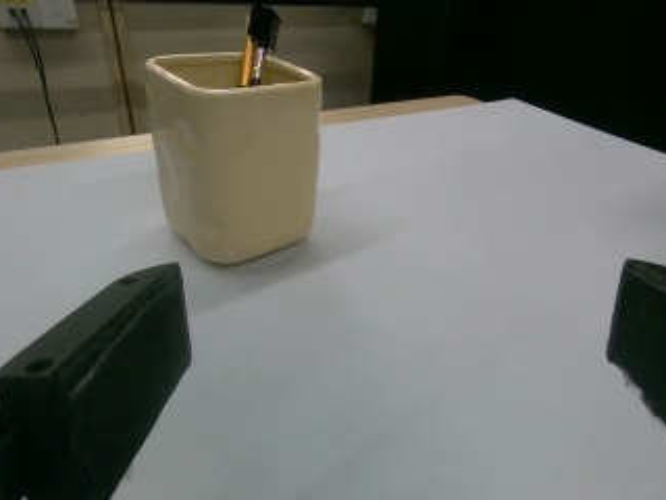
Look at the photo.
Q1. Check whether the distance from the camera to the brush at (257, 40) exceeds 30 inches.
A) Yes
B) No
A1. B)

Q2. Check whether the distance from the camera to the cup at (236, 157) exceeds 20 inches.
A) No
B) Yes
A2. A)

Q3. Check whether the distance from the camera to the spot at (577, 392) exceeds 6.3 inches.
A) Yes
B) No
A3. A)

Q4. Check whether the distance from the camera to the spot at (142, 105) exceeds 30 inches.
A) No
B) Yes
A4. B)

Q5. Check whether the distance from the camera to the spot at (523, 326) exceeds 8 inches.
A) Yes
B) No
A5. A)

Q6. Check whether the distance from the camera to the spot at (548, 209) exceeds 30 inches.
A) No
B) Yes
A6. A)

